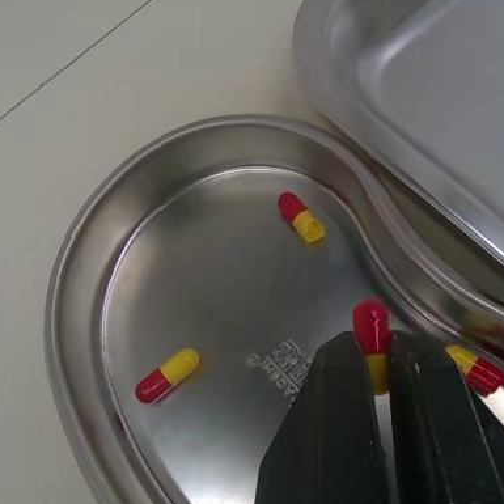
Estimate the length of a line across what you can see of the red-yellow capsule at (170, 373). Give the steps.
Real size: about 2.3 cm
Opposite edges: (138, 399), (197, 353)
Apparent size = sqrt((197 - 138)^2 + (399 - 353)^2) = 75 px
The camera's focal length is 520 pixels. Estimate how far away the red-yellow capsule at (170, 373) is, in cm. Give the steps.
Depth = focal length * real size / apparent size = 520 * 2.3 / 75 = 15.9 cm
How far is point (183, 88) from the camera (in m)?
0.206
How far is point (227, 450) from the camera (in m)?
0.158
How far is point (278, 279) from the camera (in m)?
0.175
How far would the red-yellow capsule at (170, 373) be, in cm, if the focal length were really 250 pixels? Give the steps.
Depth = focal length * real size / apparent size = 250 * 2.3 / 75 = 7.7 cm
